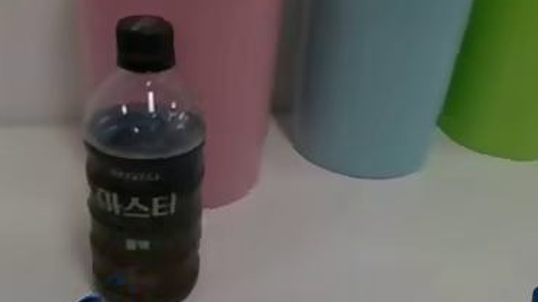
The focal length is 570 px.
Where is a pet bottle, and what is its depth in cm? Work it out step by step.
Position in the image: (145, 182)
Edge pixels: (86, 166), (204, 166)
Apparent span = 204 - 86 = 118 px
Physical span: about 6.6 cm
Distance = focal length * physical span / apparent span = 570 * 6.6 / 118 = 31.9 cm
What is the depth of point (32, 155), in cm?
51.4
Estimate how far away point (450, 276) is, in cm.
43.9
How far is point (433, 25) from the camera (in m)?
0.489
